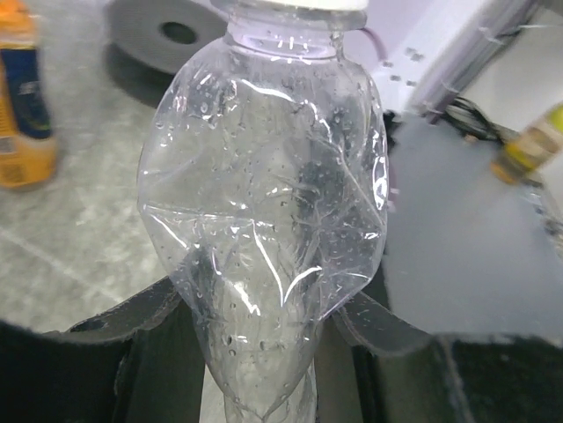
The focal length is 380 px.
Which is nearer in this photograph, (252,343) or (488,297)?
(252,343)

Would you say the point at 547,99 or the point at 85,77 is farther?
the point at 547,99

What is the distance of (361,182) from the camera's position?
0.287ft

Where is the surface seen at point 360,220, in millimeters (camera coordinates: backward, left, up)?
(-88, -18, -2)

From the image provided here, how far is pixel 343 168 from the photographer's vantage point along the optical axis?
0.085 meters

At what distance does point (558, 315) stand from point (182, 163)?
0.697 m

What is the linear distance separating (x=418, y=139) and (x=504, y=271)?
286mm

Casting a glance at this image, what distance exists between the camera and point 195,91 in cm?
8.4

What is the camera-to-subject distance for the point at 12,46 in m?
0.281

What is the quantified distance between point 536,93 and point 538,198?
1.267 feet

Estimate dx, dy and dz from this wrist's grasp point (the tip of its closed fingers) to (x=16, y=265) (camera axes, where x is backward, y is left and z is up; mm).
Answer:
(-200, 241, -32)

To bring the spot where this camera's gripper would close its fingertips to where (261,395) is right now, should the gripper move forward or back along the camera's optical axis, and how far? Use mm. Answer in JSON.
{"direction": "back", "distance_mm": 61}

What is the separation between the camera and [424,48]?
39.9 centimetres

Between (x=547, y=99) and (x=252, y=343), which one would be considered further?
(x=547, y=99)

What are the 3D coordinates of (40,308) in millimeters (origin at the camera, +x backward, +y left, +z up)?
(-336, 216, -87)

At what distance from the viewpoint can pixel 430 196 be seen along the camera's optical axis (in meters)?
0.642

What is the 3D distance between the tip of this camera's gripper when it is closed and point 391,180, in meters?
0.517

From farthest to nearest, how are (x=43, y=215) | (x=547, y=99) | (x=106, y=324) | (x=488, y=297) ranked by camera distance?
1. (x=547, y=99)
2. (x=488, y=297)
3. (x=43, y=215)
4. (x=106, y=324)

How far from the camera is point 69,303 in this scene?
0.347 metres

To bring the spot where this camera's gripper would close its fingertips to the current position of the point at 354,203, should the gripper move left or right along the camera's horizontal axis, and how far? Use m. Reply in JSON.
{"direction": "right", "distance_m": 0.023}

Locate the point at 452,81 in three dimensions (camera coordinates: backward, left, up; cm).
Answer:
(-73.6, -33.3, 25.2)

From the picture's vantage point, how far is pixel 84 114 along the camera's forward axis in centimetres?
48.1

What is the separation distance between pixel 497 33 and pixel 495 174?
0.266 meters

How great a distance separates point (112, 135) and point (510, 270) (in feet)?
2.049

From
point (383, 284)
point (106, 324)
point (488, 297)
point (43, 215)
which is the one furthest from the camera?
point (488, 297)

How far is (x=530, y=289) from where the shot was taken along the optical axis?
595mm
